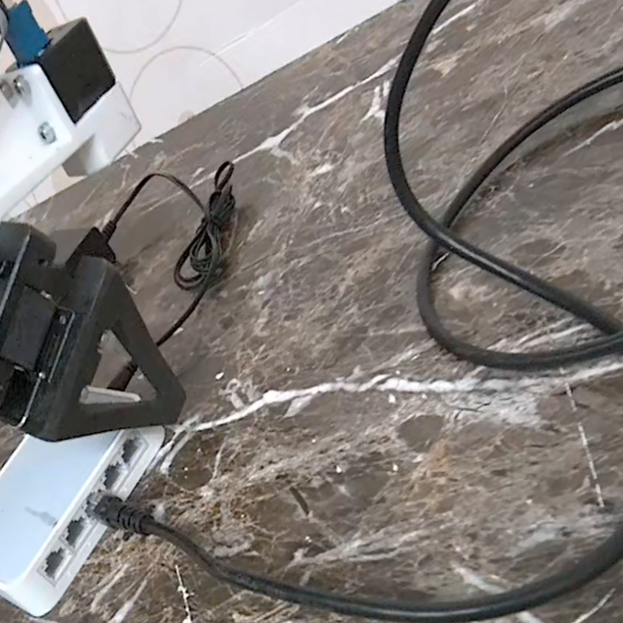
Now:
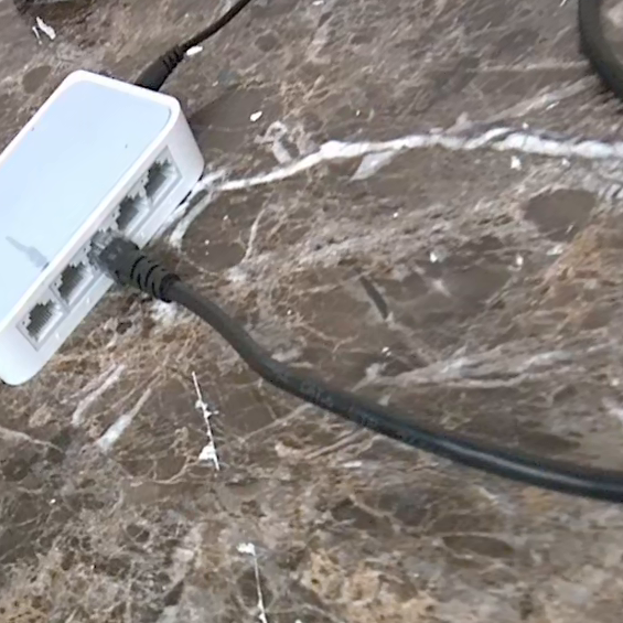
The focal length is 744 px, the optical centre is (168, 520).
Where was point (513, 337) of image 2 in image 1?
[391, 522]
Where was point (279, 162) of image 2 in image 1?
[235, 408]
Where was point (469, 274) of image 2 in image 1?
[362, 479]
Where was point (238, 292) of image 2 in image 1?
[207, 504]
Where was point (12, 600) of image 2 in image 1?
out of view
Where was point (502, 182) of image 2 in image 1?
[383, 413]
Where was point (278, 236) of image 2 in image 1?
[234, 461]
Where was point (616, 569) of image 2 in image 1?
out of view
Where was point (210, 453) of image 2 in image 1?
out of view
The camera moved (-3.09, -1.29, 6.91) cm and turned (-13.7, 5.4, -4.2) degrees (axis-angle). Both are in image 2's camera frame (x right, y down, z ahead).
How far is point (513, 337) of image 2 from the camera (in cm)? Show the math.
In image 1: (391, 522)
Lens distortion: small, but non-square pixels can throw off triangulation
Depth by eye ≈ 18.3 cm
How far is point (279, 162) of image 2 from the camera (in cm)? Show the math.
In image 1: (235, 408)
Lens distortion: small, but non-square pixels can throw off triangulation
Depth by eye ≈ 24.5 cm
